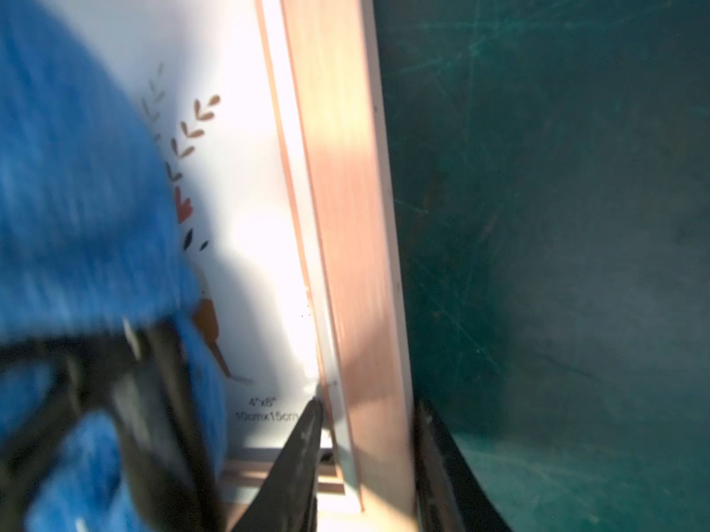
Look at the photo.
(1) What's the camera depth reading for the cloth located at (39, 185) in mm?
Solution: ~52 millimetres.
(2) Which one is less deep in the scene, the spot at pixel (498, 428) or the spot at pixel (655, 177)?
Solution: The spot at pixel (655, 177).
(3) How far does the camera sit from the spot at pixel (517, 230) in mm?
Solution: ~81 millimetres.
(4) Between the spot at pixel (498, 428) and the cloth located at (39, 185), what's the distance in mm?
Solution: ~125 millimetres.
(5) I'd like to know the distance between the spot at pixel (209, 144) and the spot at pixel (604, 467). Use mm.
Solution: ~147 millimetres.
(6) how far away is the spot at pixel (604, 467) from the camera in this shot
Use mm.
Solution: ~91 millimetres.
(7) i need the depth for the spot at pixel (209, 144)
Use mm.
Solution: ~83 millimetres.
